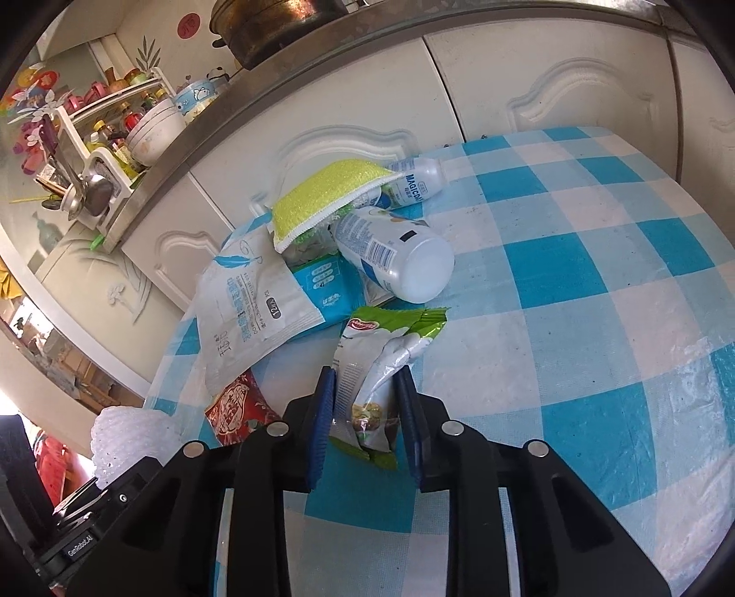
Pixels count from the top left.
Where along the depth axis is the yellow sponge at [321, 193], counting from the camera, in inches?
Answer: 6.8 in
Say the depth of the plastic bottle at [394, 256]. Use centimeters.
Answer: 13.1 cm
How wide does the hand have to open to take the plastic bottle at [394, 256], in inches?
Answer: 1.5 in
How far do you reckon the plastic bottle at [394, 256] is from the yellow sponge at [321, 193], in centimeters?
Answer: 7.8 cm
